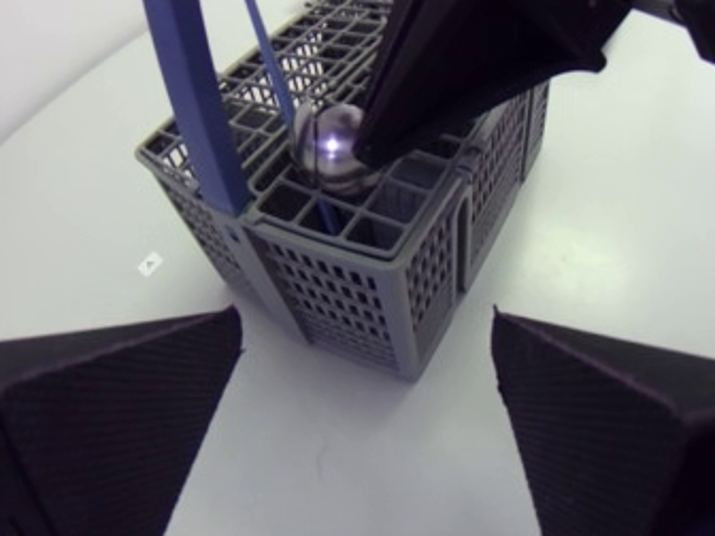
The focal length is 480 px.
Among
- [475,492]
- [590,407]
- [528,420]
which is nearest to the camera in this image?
[590,407]

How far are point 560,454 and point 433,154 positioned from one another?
0.139 m

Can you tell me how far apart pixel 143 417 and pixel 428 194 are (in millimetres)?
125

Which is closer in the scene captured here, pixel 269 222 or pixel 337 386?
pixel 269 222

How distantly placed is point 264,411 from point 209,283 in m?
0.099

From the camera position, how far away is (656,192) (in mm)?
294

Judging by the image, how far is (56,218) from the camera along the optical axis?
0.379 metres

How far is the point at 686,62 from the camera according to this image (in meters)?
0.370

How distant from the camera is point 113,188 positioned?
387 millimetres

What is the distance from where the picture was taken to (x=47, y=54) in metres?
0.493

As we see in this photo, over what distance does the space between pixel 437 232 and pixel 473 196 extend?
38mm

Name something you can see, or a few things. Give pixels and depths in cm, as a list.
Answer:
- shiny spoon (330, 139): 16.1 cm
- blue handle (188, 1): 11.8 cm

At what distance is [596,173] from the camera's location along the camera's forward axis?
1.025 feet

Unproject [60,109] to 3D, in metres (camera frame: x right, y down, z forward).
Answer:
(-0.372, -0.180, 0.493)

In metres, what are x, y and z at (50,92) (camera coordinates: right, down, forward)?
(-0.421, -0.217, 0.523)

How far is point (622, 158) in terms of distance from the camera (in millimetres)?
316

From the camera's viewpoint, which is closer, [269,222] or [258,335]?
[269,222]

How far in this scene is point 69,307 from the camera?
319 millimetres
